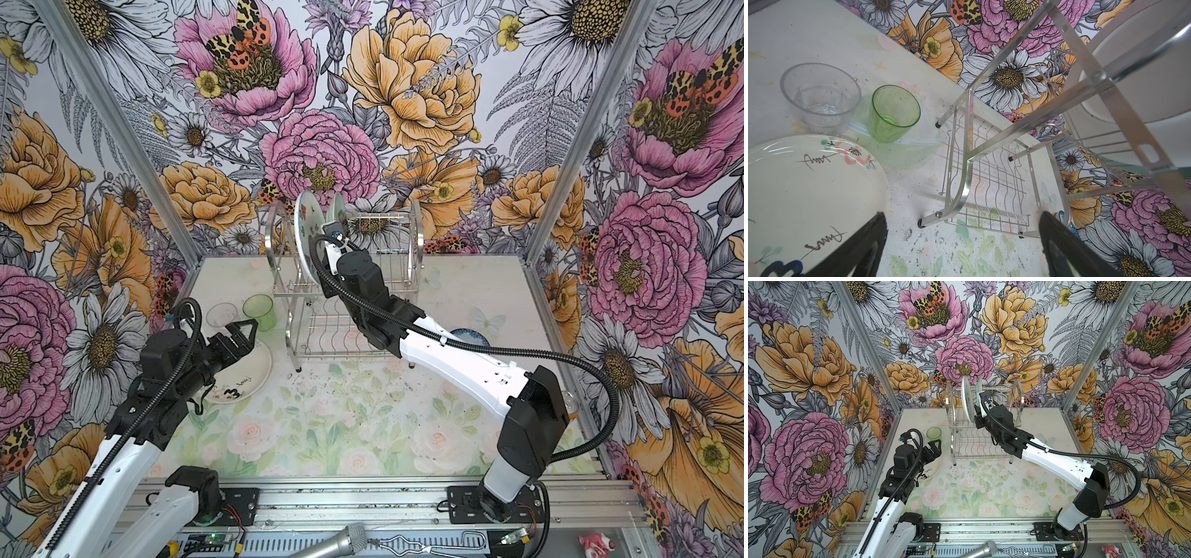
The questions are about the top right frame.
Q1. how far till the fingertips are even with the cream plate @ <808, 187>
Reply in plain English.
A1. 4.4 inches more.

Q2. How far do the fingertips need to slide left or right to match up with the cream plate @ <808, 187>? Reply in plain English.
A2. About 8.9 inches to the left.

